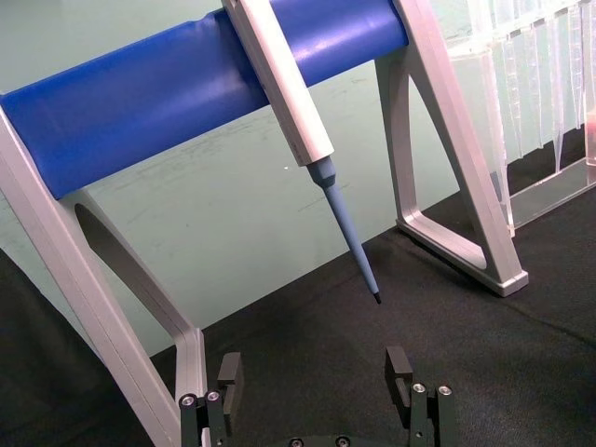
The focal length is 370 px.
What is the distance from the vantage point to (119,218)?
2.007 ft

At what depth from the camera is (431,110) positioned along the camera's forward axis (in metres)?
0.268

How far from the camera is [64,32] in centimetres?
51.5

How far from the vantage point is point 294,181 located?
704 millimetres

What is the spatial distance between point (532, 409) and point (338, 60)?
0.250m

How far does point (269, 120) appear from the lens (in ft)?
2.138

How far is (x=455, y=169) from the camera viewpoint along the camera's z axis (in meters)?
0.276

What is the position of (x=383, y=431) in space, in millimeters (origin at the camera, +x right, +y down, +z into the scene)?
(55, 140, 238)

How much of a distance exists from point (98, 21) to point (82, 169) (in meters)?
0.422

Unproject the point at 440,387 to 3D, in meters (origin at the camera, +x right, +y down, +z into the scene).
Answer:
(0.058, 0.070, 0.149)

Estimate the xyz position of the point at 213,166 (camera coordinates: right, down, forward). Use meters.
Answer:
(-0.150, -0.090, 0.641)

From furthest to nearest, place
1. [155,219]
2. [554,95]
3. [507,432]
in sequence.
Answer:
[155,219]
[554,95]
[507,432]

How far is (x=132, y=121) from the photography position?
22.7cm

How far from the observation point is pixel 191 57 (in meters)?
0.229

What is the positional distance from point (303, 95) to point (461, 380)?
21.5 centimetres

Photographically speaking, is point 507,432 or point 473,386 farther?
point 473,386

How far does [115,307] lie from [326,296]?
0.685 feet

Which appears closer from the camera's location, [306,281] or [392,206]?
[306,281]

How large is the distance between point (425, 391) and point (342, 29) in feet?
0.726

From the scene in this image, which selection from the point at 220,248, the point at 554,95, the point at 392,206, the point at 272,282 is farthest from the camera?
the point at 392,206

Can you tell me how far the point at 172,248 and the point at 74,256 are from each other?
1.470 ft

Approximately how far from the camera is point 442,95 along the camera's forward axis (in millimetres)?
260

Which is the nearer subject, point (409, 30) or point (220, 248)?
point (409, 30)
